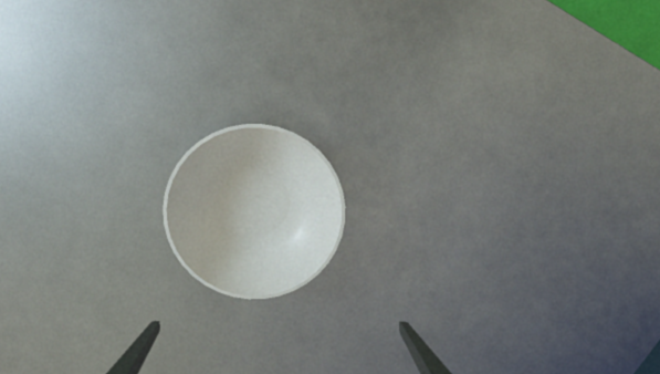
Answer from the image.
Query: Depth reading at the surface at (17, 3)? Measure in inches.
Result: 13.0
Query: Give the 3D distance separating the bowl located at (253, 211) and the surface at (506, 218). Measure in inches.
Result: 9.7
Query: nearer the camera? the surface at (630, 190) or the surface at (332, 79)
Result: surface at (332, 79)
